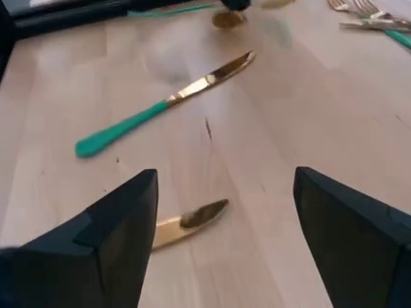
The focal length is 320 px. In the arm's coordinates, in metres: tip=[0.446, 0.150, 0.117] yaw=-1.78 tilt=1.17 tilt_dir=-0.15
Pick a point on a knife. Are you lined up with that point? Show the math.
Knife: at (165, 102)
Spot straight below the gripper: (246, 306)
Gap right in the image ≈ -0.063 m
Gap up in the image ≈ 0.196 m
Image right, in the arm's axes = (cos(yaw), sin(yaw)) = (cos(-1.78), sin(-1.78)) = (-0.208, -0.978)
Image up, in the arm's axes = (-sin(yaw), cos(yaw)) = (0.978, -0.208)
Move = gap right · image right + gap up · image up = -0.063 · (-0.208, -0.978) + 0.196 · (0.978, -0.208) = (0.205, 0.021) m
Target = tip + move = (0.446, 0.150) + (0.205, 0.021) = (0.651, 0.171) m
Length of the move = √(0.205² + 0.021²) = 0.206 m
Lined up (within 0.02 m)? 0.206 ≥ 0.02, so no
